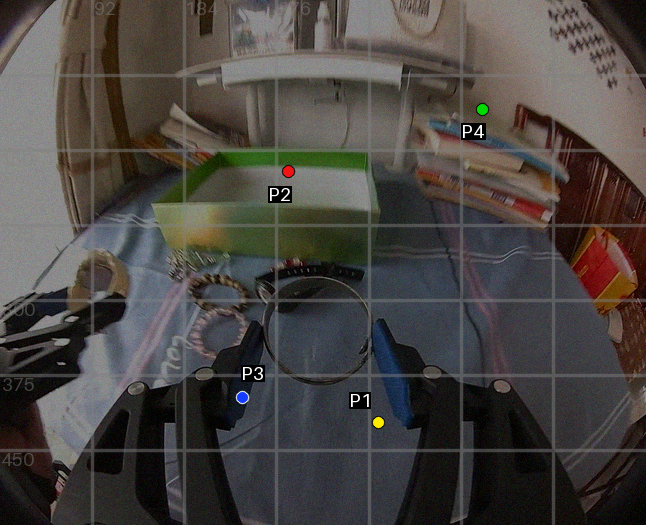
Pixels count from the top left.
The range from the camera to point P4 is 43.5 cm.
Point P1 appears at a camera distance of 15.8 cm.
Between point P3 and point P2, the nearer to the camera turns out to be point P3.
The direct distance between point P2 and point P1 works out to 39.8 cm.
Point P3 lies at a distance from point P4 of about 71.3 cm.
